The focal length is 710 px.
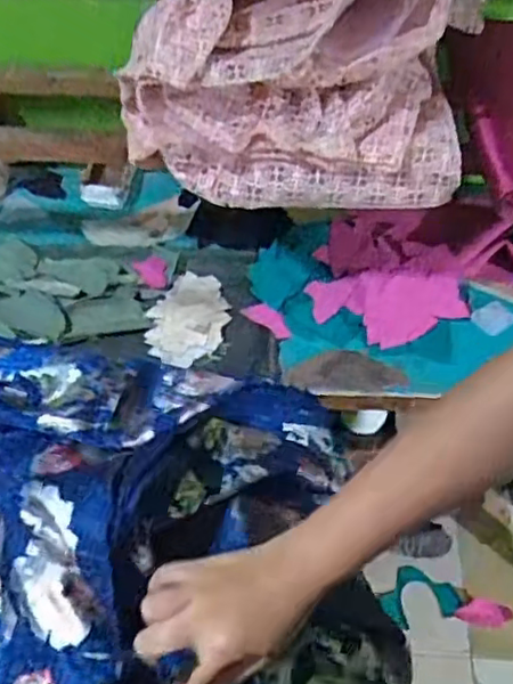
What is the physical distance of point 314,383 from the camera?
88.5cm

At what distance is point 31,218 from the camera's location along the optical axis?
1052mm

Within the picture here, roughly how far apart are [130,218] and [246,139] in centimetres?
42.8

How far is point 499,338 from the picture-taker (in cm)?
92.3

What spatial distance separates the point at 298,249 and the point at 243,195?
0.312 meters

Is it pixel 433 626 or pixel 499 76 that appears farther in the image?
pixel 433 626

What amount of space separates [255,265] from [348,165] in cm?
36.6

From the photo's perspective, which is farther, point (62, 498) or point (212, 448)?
point (212, 448)

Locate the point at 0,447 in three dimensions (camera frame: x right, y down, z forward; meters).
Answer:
(-0.227, 0.094, 0.655)

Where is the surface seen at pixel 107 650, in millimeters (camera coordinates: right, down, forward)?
(-95, 198, 466)

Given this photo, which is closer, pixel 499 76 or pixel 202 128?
pixel 202 128

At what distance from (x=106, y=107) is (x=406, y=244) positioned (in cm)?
42.2

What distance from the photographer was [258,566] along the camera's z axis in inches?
18.44

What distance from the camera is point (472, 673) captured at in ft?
4.019

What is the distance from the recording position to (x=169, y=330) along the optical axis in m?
0.897

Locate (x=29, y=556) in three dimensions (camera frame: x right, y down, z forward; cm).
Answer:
(-15.2, 14.5, 49.2)

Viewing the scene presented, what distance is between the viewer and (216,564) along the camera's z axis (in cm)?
48.3

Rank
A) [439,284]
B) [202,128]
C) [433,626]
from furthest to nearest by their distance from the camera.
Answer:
[433,626]
[439,284]
[202,128]

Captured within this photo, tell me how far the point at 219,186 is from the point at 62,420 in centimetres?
26.5

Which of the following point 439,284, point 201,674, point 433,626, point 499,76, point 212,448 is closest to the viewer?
point 201,674

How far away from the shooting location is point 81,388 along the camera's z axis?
0.677 meters

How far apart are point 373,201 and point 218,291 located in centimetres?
31.5

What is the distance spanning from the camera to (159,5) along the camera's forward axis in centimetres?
62.3
